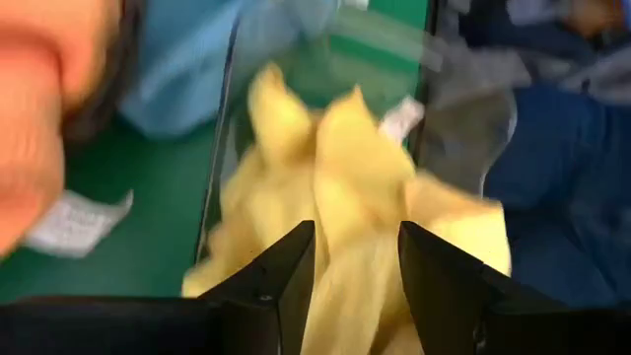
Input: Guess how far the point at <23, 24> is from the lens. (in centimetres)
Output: 11.2 cm
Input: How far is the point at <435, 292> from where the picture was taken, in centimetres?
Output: 7.5 cm
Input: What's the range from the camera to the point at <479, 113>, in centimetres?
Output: 21.6 cm
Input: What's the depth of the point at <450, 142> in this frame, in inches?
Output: 9.5 in
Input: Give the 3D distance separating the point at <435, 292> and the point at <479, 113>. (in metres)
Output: 0.179 m
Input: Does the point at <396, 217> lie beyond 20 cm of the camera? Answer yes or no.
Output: no
